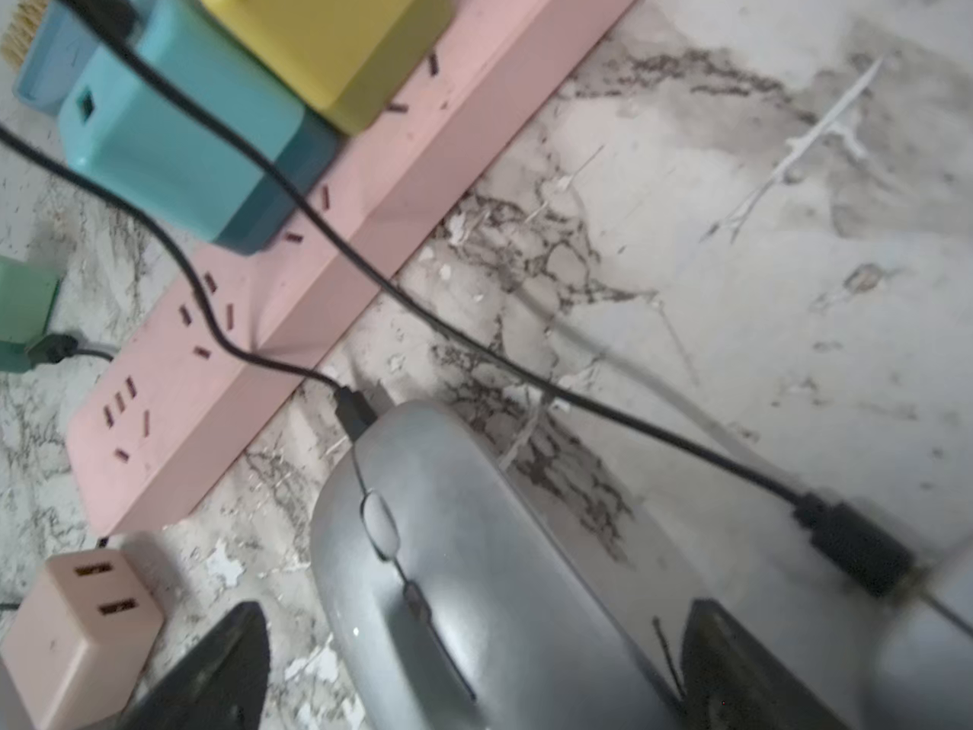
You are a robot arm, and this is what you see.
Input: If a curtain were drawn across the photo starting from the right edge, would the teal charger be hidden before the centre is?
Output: no
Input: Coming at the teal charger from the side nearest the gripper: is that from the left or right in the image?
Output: right
